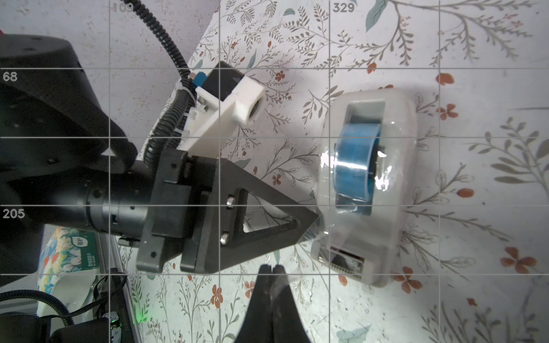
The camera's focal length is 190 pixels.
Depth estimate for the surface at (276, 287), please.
0.076 metres
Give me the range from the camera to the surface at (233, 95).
0.156 metres
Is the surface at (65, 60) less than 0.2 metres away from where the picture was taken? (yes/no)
Yes
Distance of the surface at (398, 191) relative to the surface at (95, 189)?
0.193 metres
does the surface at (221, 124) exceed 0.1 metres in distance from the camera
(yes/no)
Yes
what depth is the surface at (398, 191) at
0.110 metres
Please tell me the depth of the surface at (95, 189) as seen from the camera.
0.129 metres
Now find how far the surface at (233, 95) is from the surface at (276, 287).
0.132 metres
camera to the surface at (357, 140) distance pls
0.110 metres
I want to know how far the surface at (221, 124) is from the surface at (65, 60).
0.088 metres
